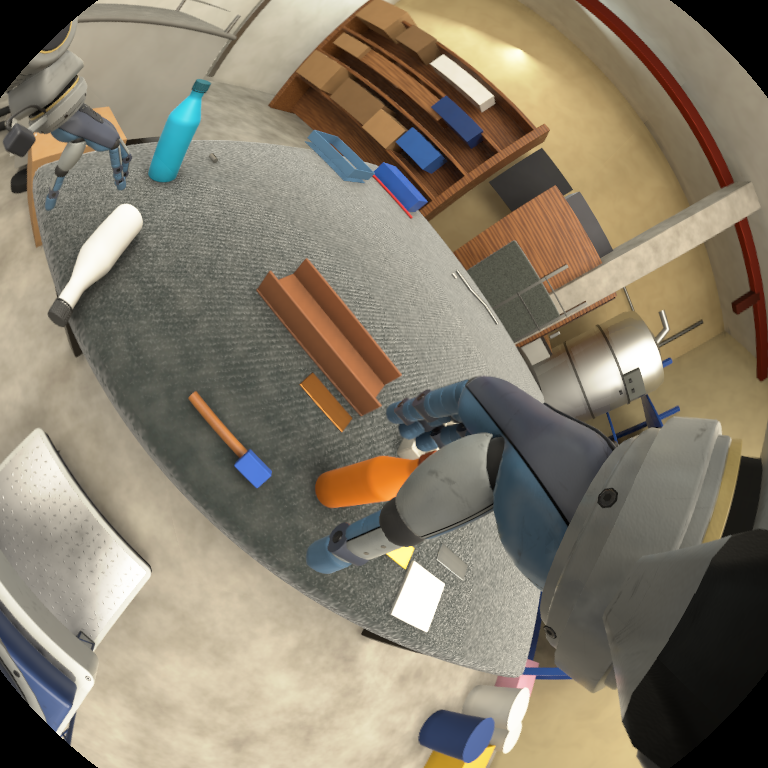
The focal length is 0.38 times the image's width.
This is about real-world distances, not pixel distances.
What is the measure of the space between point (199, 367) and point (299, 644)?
1.267 metres

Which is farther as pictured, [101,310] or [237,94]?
[237,94]

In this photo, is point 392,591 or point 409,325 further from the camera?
point 409,325

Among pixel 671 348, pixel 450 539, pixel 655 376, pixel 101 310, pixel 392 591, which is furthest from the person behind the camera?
pixel 671 348

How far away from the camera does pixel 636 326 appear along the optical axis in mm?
2252

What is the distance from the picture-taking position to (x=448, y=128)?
8.465 ft

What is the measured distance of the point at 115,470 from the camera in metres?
0.694

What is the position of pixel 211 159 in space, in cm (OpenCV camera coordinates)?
(-45.8, -59.6, 50.3)

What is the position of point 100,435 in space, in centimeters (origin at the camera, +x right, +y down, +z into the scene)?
(-105.2, 19.1, 68.9)

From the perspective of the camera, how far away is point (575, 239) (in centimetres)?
208.4

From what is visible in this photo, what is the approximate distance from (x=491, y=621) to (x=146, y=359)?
3.185 ft

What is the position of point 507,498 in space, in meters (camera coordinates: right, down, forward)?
(0.030, 0.028, 0.063)

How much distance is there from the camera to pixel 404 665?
109.7 centimetres

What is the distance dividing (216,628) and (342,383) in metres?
1.102

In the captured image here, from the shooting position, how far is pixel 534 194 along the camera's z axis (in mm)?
2892

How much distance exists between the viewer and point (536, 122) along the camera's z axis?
100.71 inches

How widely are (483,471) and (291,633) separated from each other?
138.3 centimetres

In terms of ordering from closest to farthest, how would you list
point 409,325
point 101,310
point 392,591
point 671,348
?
point 101,310, point 392,591, point 409,325, point 671,348

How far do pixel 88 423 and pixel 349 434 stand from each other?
3.441ft

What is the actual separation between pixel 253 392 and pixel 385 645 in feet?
5.161

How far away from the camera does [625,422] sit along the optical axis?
3527 mm

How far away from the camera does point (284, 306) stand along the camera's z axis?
485 millimetres

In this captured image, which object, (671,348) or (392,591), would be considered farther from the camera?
(671,348)
